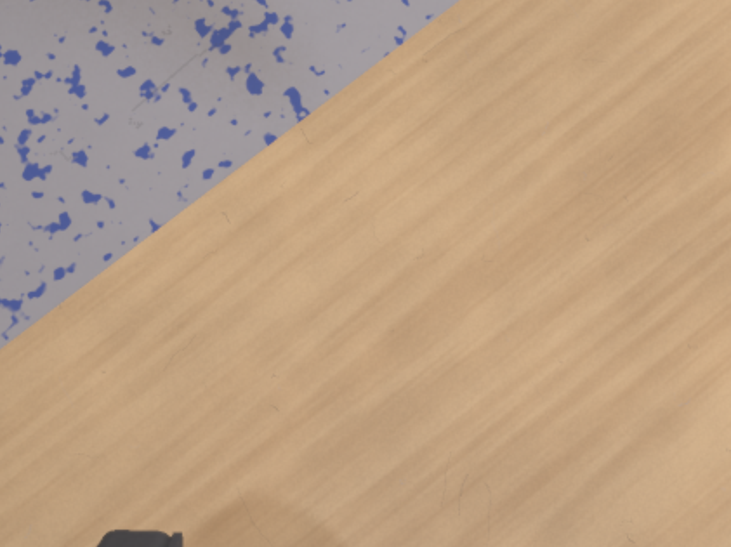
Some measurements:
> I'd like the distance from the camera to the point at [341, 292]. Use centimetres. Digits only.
28.5
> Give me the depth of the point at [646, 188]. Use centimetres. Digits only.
28.3
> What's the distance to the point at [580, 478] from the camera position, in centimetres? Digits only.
27.2
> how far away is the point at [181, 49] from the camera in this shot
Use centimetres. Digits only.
30.0
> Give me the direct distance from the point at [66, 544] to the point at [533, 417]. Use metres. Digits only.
0.125
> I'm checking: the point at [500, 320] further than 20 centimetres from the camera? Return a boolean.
true
